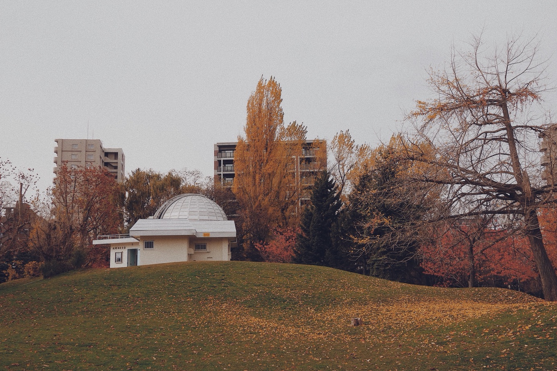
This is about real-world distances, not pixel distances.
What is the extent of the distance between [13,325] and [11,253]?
27736 mm

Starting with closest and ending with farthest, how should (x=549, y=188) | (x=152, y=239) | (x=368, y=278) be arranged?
(x=549, y=188), (x=368, y=278), (x=152, y=239)

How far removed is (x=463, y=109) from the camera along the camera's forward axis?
16.0 metres

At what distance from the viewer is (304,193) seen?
175 feet

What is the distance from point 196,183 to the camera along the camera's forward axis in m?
64.0

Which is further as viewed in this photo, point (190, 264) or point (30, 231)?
point (30, 231)

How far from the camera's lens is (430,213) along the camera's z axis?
54.5 ft

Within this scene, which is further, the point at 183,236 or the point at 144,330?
the point at 183,236

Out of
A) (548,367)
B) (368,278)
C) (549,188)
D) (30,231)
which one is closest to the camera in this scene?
(548,367)

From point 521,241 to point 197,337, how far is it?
72.4 feet

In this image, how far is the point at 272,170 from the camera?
47671 millimetres

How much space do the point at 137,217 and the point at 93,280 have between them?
1039 inches

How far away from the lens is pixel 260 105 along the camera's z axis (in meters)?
50.6

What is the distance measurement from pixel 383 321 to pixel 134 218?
4082cm

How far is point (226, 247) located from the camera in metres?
38.1

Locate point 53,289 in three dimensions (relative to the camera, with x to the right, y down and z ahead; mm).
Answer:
(-12664, 5814, 26094)

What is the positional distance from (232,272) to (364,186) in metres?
13.1

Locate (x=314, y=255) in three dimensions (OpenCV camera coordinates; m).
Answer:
(3.16, 6.10, 39.91)

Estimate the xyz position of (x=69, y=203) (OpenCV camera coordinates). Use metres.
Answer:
(-21.31, 1.80, 47.04)

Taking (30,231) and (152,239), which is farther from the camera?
(30,231)

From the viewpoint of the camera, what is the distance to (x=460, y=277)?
130 ft

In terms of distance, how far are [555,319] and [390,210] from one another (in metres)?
21.3

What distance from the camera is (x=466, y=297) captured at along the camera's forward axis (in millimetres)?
23403
